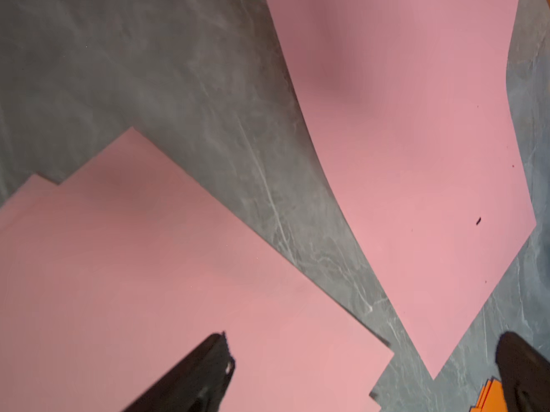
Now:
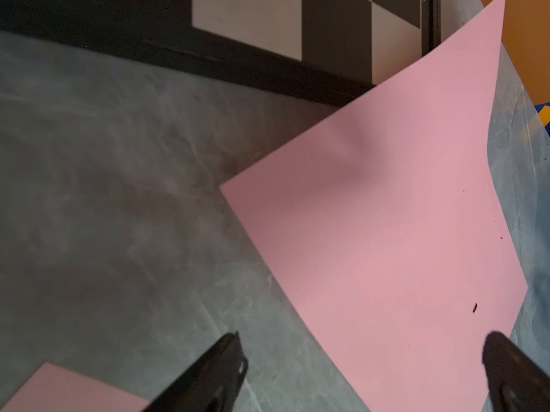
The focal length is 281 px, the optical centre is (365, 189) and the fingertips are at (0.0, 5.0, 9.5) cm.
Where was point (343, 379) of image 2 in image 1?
[351, 233]
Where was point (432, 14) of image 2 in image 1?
out of view
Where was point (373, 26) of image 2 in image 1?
out of view
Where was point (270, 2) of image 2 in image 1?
out of view
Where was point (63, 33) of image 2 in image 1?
out of view
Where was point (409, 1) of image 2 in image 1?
out of view
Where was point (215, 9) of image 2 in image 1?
out of view
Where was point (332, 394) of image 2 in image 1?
[340, 242]
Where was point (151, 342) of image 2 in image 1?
[201, 139]
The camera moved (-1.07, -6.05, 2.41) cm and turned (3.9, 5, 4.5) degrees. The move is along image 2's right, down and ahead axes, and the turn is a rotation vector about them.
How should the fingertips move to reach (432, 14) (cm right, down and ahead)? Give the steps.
Same point in image 1: out of view, so can't triangulate
Depth by eye: about 15.6 cm
Right of the camera: about 3.8 cm
Down from the camera: about -9.1 cm
From the fingertips = (right, down, depth) - fingertips = (3.8, -9.1, 15.6) - (0.0, 5.0, 9.5) = (3.8, -14.1, 6.1) cm
Would the fingertips close on that exact spot? no
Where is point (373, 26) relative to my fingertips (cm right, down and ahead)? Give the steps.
Same point in image 1: out of view, so can't triangulate
Depth by eye: about 12.9 cm
Right of the camera: about 0.4 cm
Down from the camera: about -7.0 cm
From the fingertips = (right, down, depth) - fingertips = (0.4, -7.0, 12.9) - (0.0, 5.0, 9.5) = (0.4, -12.0, 3.4) cm
Would the fingertips close on that exact spot? no
